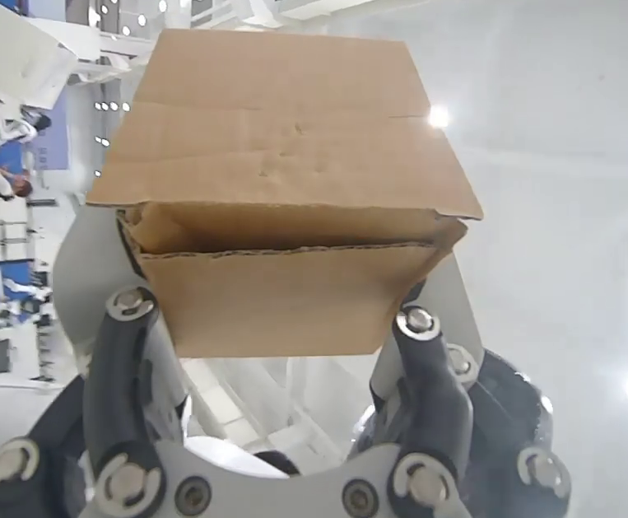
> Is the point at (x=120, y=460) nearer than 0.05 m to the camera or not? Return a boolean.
False
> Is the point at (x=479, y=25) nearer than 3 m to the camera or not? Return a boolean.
False
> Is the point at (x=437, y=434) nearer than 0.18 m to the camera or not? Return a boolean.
True
